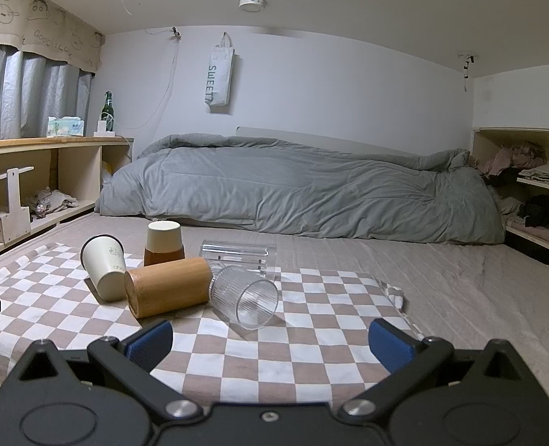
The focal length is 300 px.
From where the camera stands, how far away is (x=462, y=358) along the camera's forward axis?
0.245 ft

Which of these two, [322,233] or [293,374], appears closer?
[293,374]

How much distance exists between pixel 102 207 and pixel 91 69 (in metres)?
0.878

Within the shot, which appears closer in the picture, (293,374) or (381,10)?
(293,374)

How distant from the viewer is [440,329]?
543 mm

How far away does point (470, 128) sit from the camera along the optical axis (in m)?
1.491

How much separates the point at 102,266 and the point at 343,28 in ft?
4.834

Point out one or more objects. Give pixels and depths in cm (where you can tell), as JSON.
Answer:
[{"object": "bamboo cup", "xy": [167, 287], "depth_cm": 38.4}, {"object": "cream cup", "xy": [104, 267], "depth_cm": 40.2}, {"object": "ribbed clear glass", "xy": [246, 297]}, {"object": "clear plastic box", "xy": [240, 255]}]

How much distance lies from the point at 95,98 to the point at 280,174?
1150 mm

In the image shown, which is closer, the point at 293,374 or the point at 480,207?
the point at 293,374

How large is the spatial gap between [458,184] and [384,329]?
1.542 m

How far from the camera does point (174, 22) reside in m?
1.261

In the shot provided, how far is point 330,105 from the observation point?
57.64 inches

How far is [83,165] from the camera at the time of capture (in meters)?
1.144

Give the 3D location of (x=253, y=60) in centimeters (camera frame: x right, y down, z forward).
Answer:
(-10.3, -83.1, 139.1)

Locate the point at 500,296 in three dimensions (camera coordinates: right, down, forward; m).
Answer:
(0.652, 0.197, 0.676)

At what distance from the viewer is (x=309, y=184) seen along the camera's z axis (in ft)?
4.063

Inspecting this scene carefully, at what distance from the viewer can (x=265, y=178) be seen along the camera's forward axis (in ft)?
4.007
